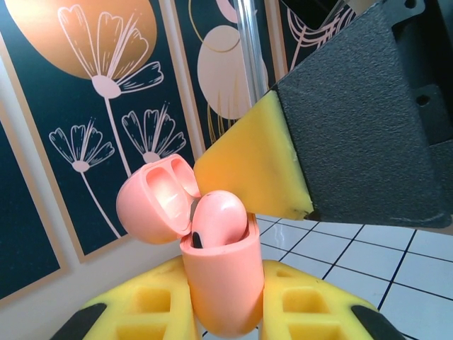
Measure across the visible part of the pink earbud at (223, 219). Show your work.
Physical span ≈ 1.5 cm
Edge pixels: (192, 219), (247, 219)
Apparent span = 247 - 192 = 55 px
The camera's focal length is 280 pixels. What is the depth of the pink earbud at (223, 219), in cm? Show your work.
Depth = focal length · physical span / apparent span = 280 · 1.5 / 55 = 7.6 cm
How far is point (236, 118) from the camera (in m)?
0.81
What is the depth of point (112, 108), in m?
0.55
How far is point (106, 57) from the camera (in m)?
0.54
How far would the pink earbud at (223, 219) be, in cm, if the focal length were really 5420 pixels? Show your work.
Depth = focal length · physical span / apparent span = 5420 · 1.5 / 55 = 147.8 cm
